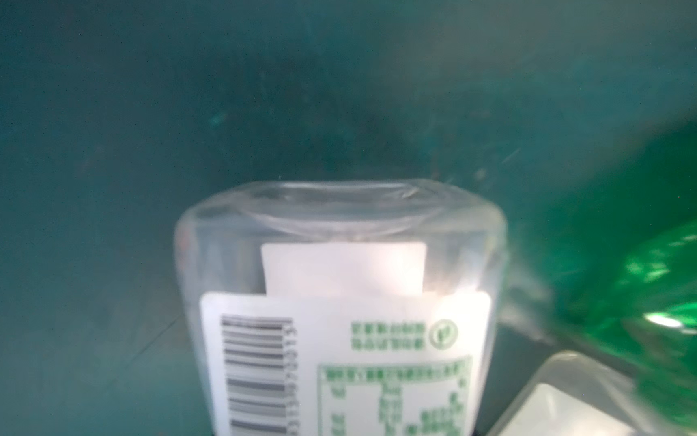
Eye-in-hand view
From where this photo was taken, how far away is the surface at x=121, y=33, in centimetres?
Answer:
The depth is 7.5 cm.
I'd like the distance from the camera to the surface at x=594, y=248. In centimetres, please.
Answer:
9.9 cm or so.
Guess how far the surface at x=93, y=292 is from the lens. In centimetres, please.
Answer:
It's 9.3 cm away.
